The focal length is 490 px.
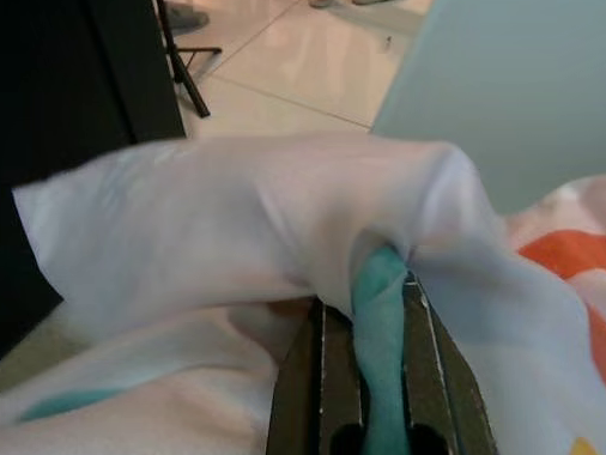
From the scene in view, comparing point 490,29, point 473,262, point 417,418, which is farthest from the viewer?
point 490,29

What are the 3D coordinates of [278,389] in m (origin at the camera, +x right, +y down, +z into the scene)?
(-0.004, 0.024, 0.073)

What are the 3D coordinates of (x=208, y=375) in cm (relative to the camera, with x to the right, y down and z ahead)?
(-1.8, 2.9, 9.8)

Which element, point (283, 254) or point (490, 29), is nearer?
point (283, 254)

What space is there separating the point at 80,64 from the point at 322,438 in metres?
0.884

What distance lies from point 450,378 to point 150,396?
56mm

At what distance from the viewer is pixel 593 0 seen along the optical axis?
0.380m

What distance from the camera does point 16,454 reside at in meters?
0.084

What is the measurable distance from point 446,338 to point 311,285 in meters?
0.028

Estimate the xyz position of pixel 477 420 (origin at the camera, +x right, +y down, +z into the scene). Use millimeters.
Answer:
(24, 27, 66)

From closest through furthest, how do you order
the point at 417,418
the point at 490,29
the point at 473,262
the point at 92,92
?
the point at 417,418 < the point at 473,262 < the point at 490,29 < the point at 92,92

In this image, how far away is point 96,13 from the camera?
80.7 cm

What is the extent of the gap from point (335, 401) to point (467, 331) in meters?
0.043

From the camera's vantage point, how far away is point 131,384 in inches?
4.04

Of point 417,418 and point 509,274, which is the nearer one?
point 417,418

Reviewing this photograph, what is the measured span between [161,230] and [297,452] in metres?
0.088

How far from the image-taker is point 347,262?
0.285 feet

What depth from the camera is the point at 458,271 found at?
0.323 feet

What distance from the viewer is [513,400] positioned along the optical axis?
0.298ft

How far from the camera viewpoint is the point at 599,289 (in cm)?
14.3

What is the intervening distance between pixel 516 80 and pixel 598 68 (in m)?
0.066

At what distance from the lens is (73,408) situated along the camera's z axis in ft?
0.321

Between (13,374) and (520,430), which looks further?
(13,374)
